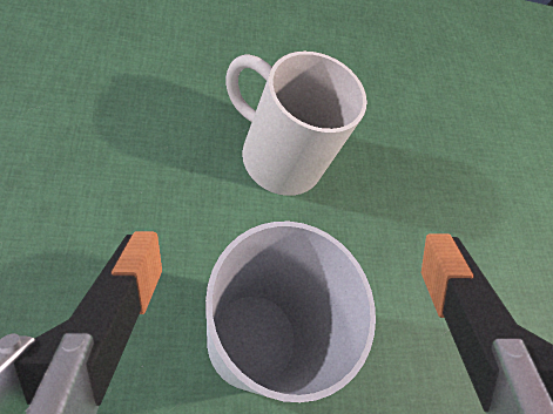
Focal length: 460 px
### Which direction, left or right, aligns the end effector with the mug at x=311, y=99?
Right

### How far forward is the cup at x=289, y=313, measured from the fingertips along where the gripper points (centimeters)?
12.0 centimeters

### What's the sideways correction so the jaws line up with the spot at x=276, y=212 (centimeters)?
Left: 1.1 centimeters

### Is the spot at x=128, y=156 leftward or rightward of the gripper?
Left

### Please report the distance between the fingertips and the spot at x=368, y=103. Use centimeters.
32.6 centimeters

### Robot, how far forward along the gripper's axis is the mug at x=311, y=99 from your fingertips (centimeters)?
23.7 centimeters

